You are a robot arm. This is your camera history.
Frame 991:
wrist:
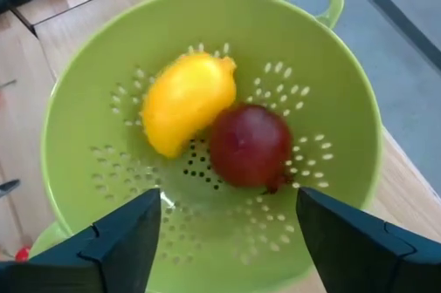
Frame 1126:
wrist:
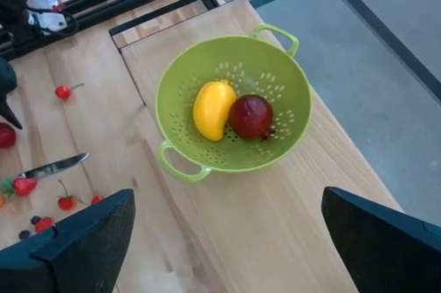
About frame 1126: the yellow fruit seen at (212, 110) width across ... 39mm
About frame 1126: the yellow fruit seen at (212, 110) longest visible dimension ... 65mm
